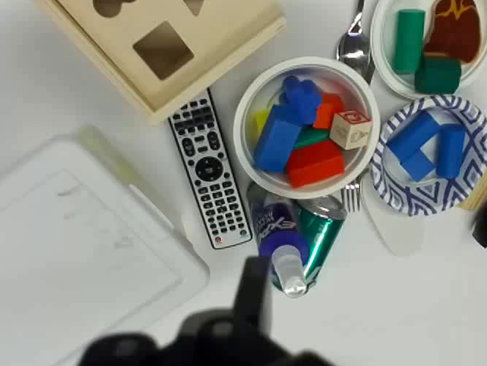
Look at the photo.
Input: How wide should I open the fingers to get around the red block located at column 314, row 164? Report lengths in cm. Use a full sentence.
Output: The real-world width of the red block located at column 314, row 164 is close to 4.0 centimeters.
Input: Before I go further, how long is the red block located at column 314, row 164? Report lengths in cm. Use a full sentence.
Output: Tip to tip, the red block located at column 314, row 164 measures about 6.1 centimeters.
Input: How far is the blue block located at column 282, row 127 located from the white bowl located at column 337, row 80? Report lengths in cm. Reply in plain English.
Output: Straight-line distance, the blue block located at column 282, row 127 to the white bowl located at column 337, row 80: 8.6 centimeters.
